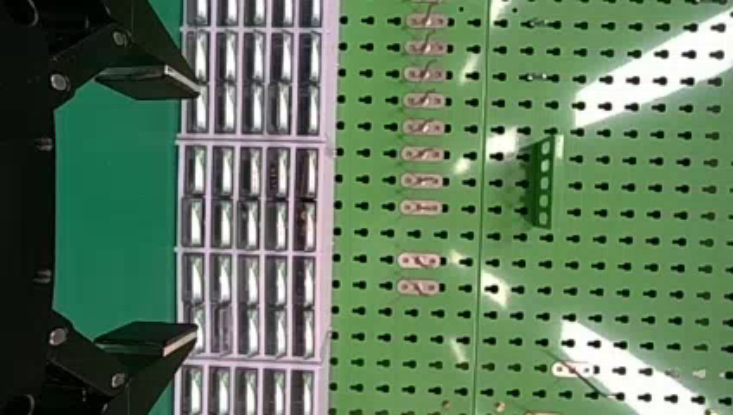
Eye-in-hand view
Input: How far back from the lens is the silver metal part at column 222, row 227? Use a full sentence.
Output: The silver metal part at column 222, row 227 sits 21.8 inches from the camera.
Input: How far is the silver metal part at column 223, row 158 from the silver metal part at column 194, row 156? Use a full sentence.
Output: The distance of the silver metal part at column 223, row 158 from the silver metal part at column 194, row 156 is about 1.8 inches.
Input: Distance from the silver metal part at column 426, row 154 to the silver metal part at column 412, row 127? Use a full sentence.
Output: From the silver metal part at column 412, row 127 to the silver metal part at column 426, row 154 it is 2.3 inches.
